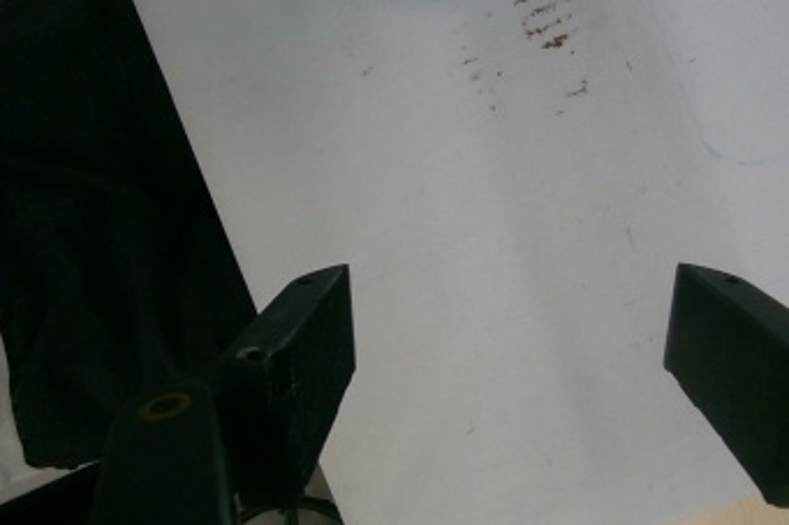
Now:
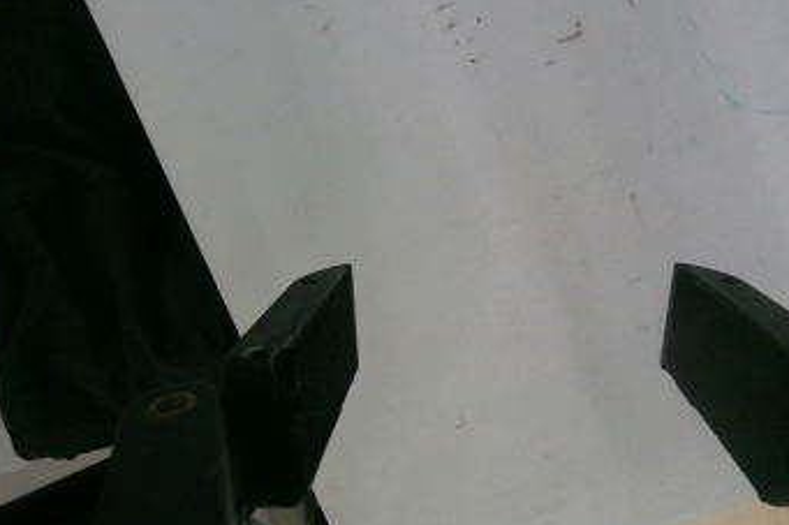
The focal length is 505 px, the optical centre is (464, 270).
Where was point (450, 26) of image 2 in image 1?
[474, 78]
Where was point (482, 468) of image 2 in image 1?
[490, 472]
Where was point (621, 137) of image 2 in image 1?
[619, 178]
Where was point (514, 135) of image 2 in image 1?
[527, 173]
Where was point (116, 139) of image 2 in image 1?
[146, 161]
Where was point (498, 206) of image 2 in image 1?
[511, 235]
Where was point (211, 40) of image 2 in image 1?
[261, 79]
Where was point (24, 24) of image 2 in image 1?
[68, 53]
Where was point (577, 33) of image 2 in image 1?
[583, 89]
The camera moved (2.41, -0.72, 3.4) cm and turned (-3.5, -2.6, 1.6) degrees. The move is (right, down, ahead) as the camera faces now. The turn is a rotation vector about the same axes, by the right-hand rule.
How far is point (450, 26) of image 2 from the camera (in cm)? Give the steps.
Match in image 1: (474, 78)
Lens distortion: small
With the camera's turn undone = (474, 78) rotated by (3.5, 2.6, -1.6) degrees = (492, 41)
Shift in x = 492 - 450 = 42 px
Pixels from centre = 492 - 464 = 28 px
Depth = (focal length × move right - pixels from centre × move ahead) / shift = (505 × 2.41 - 28 × 3.4) / 42 = (1217.05 - 95.2) / 42 = 1121.85 / 42 = 26.7 cm
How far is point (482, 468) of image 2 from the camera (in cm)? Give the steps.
Match in image 1: (490, 472)
Lens distortion: small
With the camera's turn undone = (490, 472) rotated by (3.5, 2.6, -1.6) degrees = (517, 437)
Shift in x = 517 - 482 = 35 px
Pixels from centre = 517 - 464 = 53 px
Depth = (focal length × move right - pixels from centre × move ahead) / shift = (505 × 2.41 - 53 × 3.4) / 35 = (1217.05 - 180.2) / 35 = 1036.85 / 35 = 29.6 cm
